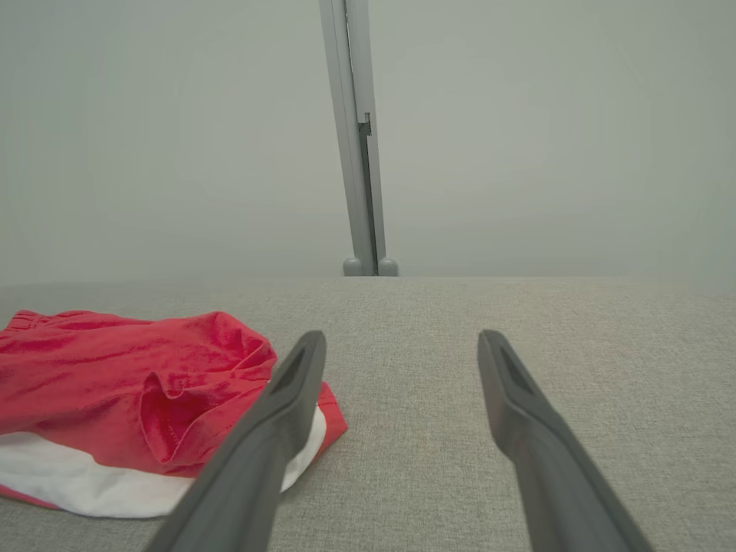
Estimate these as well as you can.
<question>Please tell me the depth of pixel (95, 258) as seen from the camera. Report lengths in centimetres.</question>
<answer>About 90.5 centimetres</answer>
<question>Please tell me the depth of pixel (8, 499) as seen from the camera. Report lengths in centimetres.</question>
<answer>About 22.3 centimetres</answer>
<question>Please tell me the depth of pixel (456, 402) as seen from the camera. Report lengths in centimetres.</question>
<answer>About 25.3 centimetres</answer>
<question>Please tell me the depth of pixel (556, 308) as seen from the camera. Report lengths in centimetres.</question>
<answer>About 35.2 centimetres</answer>
